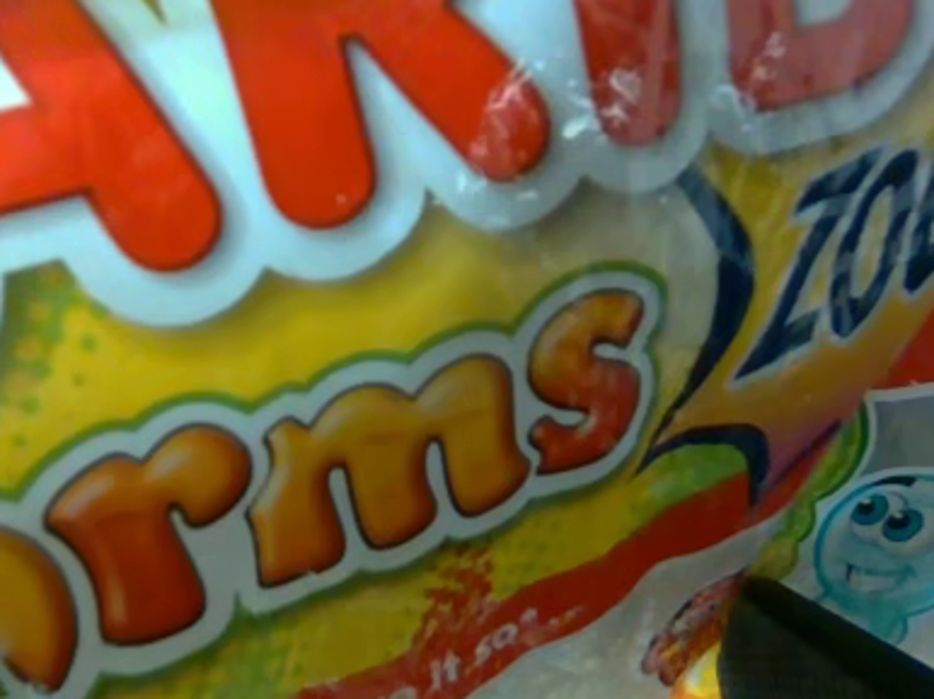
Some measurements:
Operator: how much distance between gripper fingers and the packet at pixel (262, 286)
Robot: That's about 2.4 inches.
